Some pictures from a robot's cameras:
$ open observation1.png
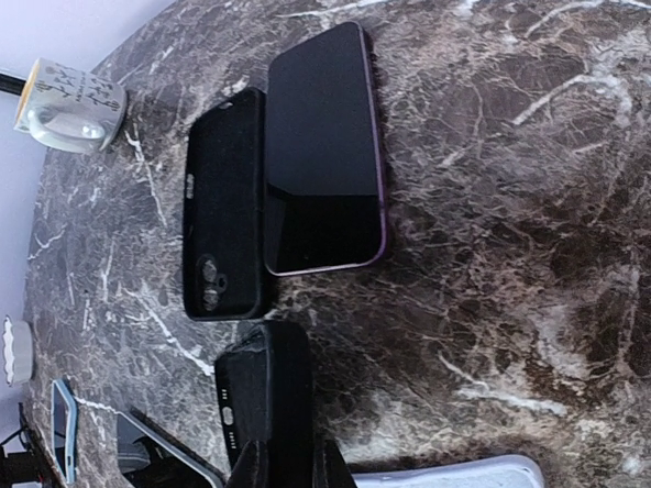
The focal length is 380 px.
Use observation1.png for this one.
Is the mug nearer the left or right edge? left
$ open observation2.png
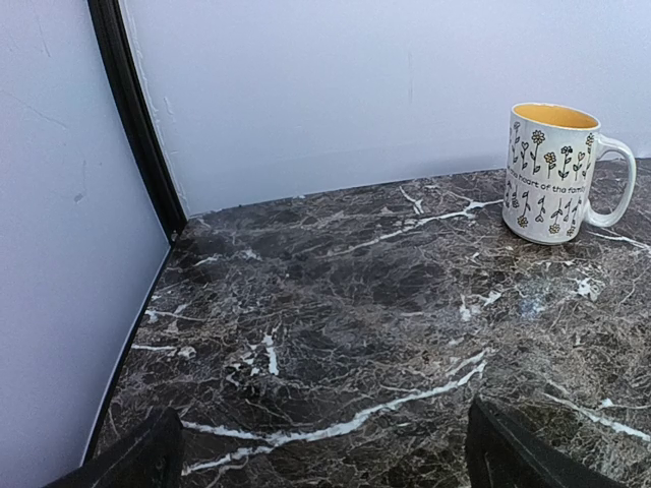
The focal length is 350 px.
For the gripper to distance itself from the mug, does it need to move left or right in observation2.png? left
